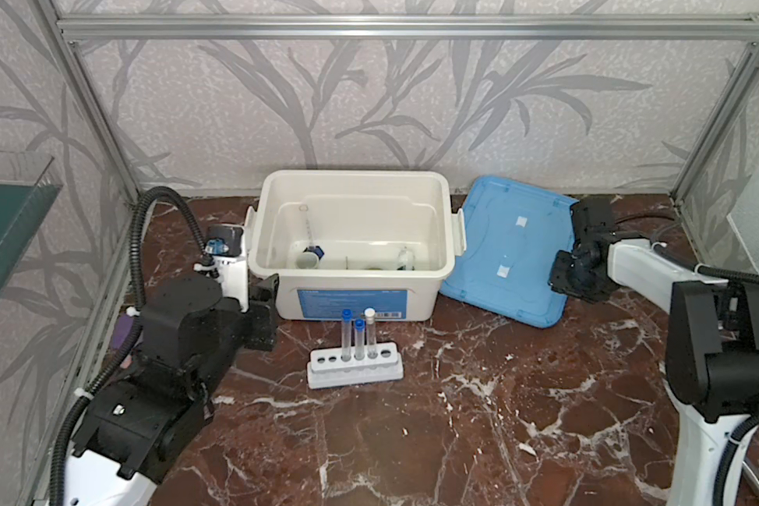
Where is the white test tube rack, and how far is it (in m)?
(327, 369), 0.943 m
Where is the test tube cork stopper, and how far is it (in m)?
(369, 312), 0.863 m
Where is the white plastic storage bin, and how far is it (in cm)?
(329, 240), 114.8 cm
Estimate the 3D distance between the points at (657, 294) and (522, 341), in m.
0.36
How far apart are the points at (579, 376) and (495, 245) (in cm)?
30.5
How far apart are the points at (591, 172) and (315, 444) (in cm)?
82.8
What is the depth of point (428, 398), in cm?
94.7
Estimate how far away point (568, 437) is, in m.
0.91
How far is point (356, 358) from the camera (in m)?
0.94
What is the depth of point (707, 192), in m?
1.21
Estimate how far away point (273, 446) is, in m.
0.90
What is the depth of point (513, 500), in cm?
84.4
